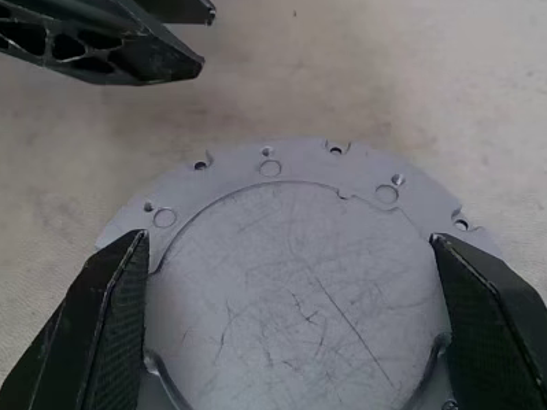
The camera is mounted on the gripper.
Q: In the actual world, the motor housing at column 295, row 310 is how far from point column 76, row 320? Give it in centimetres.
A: ~4.1 cm
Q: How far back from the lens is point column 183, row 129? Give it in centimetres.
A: ~16.6 cm
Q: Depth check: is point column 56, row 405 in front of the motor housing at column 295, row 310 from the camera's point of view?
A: yes
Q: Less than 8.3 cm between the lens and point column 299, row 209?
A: no
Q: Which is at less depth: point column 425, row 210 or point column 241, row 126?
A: point column 425, row 210
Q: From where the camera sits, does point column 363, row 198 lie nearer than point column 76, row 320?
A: no
